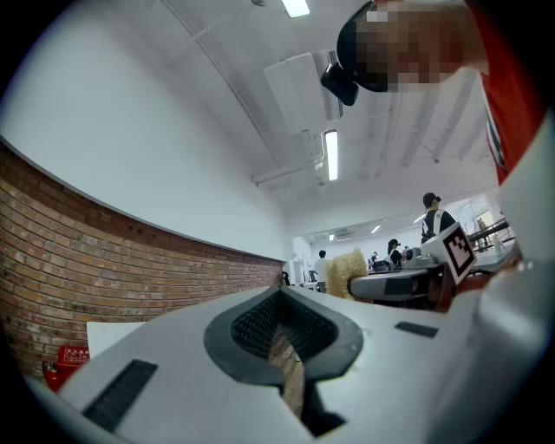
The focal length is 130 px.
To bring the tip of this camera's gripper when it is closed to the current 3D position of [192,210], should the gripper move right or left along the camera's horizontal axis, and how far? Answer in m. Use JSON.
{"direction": "left", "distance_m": 0.799}

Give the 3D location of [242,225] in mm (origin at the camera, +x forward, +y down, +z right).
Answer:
(1873, 38, -499)

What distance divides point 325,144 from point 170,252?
2483 millimetres

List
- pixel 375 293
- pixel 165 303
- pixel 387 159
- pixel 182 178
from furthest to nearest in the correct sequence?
pixel 387 159, pixel 182 178, pixel 165 303, pixel 375 293

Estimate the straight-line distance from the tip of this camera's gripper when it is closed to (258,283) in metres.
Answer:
2.349

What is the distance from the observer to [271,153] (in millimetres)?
2300

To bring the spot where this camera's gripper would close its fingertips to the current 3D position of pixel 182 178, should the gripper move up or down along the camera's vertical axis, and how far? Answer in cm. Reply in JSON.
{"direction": "up", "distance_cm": 46.8}

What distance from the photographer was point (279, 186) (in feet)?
10.686

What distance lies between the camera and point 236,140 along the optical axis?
200.6 cm

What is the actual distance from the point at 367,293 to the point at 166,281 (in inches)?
51.45

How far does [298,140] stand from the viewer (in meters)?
2.261

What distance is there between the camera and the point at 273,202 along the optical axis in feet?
11.135

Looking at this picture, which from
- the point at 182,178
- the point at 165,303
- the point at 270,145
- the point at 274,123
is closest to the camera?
the point at 165,303

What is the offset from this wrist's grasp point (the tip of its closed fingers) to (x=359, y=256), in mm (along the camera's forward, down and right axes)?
(41, -9, 99)

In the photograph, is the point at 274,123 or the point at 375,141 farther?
the point at 375,141

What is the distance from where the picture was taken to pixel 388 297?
104 mm

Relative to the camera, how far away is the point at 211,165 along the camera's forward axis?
1.436 meters

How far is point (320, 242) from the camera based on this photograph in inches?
212.15

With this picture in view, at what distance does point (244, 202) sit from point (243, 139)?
3.671 feet

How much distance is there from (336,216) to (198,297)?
3512 mm

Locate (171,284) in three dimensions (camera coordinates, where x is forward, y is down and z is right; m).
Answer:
(0.869, 0.528, -0.888)

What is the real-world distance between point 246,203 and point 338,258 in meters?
2.072

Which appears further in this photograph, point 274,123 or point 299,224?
point 299,224

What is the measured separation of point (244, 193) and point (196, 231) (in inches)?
44.42

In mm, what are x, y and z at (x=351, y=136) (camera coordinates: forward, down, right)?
(2207, -1776, 1547)

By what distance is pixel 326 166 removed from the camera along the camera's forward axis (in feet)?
8.166

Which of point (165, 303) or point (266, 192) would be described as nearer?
point (165, 303)
